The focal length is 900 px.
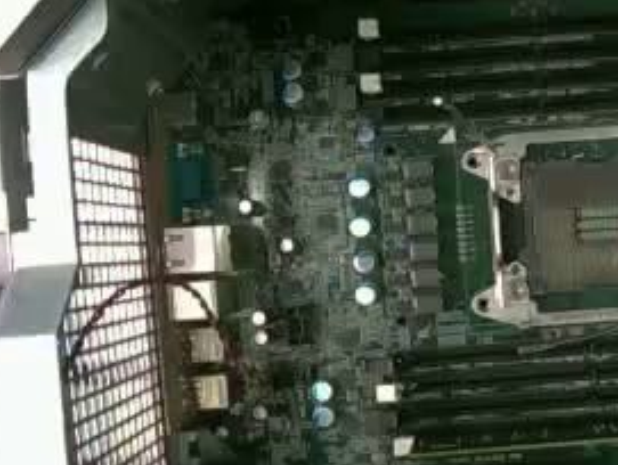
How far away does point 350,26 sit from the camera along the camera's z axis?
0.352 m

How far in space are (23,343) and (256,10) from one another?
18.4 cm

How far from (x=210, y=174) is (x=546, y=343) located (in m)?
0.145

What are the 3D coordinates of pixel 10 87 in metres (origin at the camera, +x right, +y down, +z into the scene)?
(-0.070, -0.035, 0.233)

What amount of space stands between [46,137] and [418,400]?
0.176 metres

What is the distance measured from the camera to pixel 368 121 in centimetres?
35.0

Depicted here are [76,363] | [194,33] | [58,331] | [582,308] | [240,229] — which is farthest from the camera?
[240,229]

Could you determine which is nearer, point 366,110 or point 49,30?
point 49,30

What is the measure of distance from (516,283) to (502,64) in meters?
0.085

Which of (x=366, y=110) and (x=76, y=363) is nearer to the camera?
(x=76, y=363)

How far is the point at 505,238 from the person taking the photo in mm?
341

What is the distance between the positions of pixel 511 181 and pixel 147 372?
15.0 cm

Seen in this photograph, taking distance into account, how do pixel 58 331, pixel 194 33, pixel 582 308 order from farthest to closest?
pixel 582 308 → pixel 194 33 → pixel 58 331

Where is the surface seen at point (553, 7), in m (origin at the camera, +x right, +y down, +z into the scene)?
(0.095, -0.088, 0.341)

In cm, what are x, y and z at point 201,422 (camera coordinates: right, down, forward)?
(-3.9, 7.1, 34.4)

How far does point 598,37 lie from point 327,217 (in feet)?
0.415

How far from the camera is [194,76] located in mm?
364

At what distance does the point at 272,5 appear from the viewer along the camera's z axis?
35.0cm

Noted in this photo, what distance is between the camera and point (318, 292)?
0.354 meters

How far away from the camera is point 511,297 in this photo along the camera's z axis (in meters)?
0.339

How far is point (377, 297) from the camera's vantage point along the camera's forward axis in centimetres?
34.9

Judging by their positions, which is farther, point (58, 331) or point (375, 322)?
point (375, 322)

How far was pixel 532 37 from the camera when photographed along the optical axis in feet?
1.119
